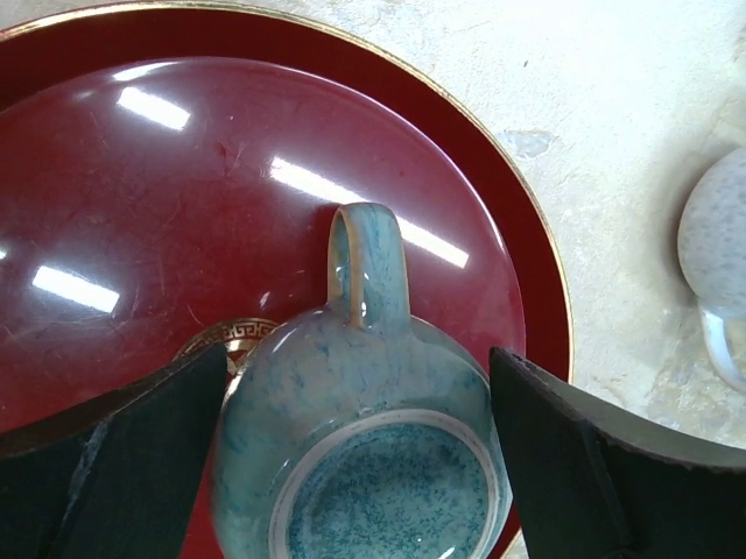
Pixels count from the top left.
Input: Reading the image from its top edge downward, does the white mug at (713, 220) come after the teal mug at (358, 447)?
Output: no
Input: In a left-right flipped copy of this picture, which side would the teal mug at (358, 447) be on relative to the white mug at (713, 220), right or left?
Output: right
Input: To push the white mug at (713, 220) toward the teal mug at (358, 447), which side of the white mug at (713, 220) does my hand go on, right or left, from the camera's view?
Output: right
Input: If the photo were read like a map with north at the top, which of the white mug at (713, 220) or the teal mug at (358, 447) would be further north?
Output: the white mug
